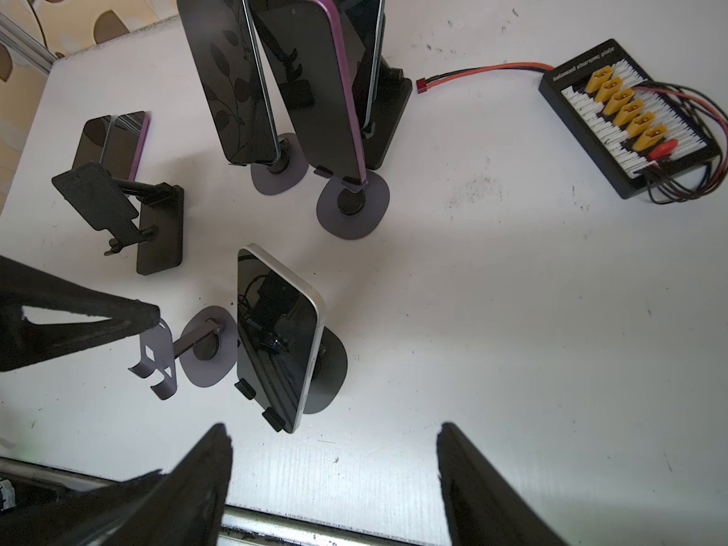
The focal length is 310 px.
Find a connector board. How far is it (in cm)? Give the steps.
Position in the image: (634, 129)
Edge pixels: (580, 55), (673, 176)
Span in pixels = √((673 - 580)² + (176 - 55)²) = 153 px
Actual span ≈ 13.9 cm
Distance from the camera = focal length × actual span / span in pixels = 310 × 13.9 / 153 = 28.2 cm
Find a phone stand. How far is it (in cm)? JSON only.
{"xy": [94, 192], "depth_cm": 34.6}
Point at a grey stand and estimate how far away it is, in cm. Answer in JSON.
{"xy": [349, 213], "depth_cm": 34.8}
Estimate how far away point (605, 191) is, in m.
0.277
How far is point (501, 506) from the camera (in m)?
0.068
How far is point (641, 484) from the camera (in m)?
0.221
